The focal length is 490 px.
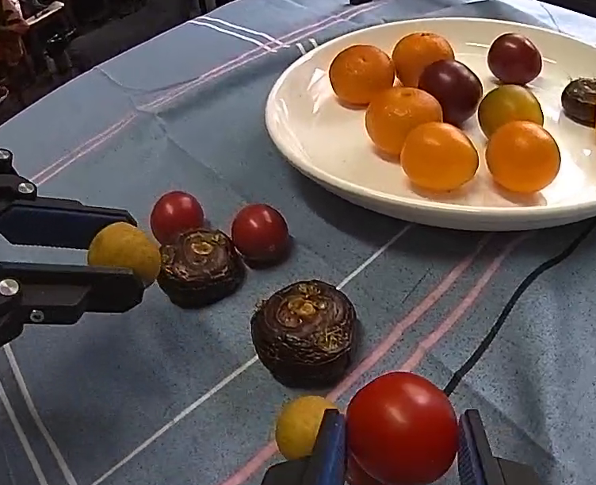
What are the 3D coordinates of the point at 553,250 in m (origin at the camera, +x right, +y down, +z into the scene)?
(0.122, 0.002, 0.212)

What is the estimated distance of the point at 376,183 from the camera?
0.853 ft

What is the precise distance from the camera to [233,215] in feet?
0.902

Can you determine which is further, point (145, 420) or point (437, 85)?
point (437, 85)

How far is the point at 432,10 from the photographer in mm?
459

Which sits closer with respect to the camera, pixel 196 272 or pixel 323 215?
pixel 196 272

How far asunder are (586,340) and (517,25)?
0.286 m

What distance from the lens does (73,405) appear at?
204mm

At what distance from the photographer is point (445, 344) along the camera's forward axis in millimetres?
191

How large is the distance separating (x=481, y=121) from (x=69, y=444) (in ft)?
0.894

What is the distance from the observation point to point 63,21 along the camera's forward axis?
317.4 cm

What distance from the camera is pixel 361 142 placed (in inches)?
11.56

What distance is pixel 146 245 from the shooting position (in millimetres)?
170

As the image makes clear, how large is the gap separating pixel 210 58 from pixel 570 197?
0.359 m

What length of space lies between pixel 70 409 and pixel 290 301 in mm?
118

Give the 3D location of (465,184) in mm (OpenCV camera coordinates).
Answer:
(87, -32, 246)
